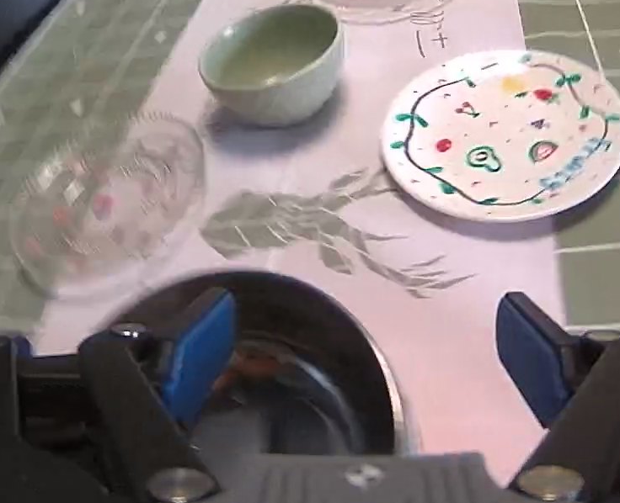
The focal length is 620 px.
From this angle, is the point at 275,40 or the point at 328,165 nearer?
the point at 328,165

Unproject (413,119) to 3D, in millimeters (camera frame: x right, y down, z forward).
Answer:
(63, -80, 375)

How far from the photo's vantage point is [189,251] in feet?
1.203

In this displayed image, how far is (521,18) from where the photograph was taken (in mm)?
423

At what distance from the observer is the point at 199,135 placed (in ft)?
1.416

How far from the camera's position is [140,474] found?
6.4cm

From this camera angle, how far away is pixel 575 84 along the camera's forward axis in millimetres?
355

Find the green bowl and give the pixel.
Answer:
(272,63)

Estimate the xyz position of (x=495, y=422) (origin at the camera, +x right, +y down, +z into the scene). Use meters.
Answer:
(0.078, 0.076, 0.257)

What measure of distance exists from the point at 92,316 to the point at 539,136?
28.0 cm

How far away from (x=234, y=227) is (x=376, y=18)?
21.9 centimetres

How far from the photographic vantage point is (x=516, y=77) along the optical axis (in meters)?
0.378

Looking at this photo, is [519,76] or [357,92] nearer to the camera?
[519,76]

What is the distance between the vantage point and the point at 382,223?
0.342m

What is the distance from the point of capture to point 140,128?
1.493ft

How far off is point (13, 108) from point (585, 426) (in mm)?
583

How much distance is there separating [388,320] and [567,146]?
143mm

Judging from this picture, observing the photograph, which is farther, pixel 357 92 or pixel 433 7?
pixel 433 7
